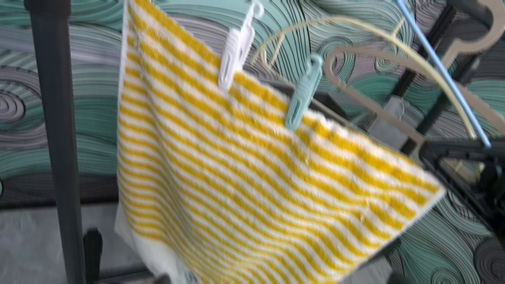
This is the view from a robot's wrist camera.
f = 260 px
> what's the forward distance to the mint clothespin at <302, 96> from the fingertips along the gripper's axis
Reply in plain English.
14.9 cm from the fingertips.
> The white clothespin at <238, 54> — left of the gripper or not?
yes
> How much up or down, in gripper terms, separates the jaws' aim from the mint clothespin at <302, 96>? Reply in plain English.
About 1.6 cm up.
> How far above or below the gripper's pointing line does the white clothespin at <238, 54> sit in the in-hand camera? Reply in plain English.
That's 4.6 cm up, gripper frame.
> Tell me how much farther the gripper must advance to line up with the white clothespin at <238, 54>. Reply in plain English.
About 17.0 cm.
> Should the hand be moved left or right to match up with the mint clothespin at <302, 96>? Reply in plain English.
Pretty sure it's right.
